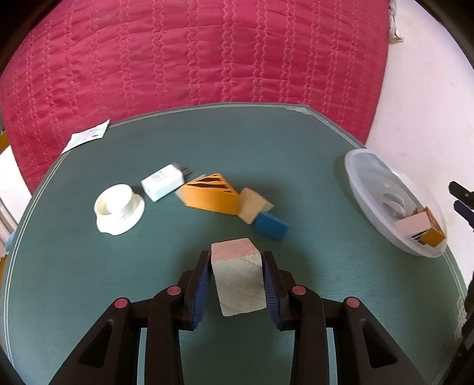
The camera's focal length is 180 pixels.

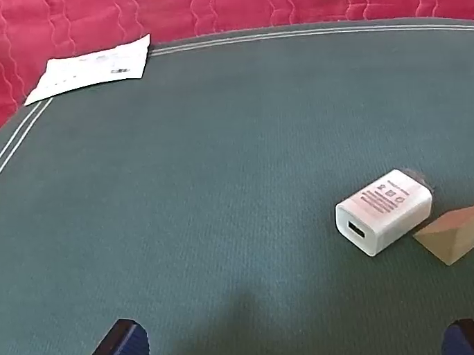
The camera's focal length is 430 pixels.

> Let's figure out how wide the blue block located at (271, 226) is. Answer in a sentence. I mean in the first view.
From the image, the width of the blue block located at (271, 226) is estimated at 1.2 in.
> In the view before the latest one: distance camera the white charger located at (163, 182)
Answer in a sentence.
The depth of the white charger located at (163, 182) is 7.6 in.
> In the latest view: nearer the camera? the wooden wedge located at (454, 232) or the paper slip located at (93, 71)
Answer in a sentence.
Between the paper slip located at (93, 71) and the wooden wedge located at (454, 232), the nearer to the camera turns out to be the wooden wedge.
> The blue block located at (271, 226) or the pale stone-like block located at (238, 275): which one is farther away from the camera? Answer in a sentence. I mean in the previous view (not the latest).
Depth comparison of the blue block located at (271, 226) and the pale stone-like block located at (238, 275): the farther is the blue block.
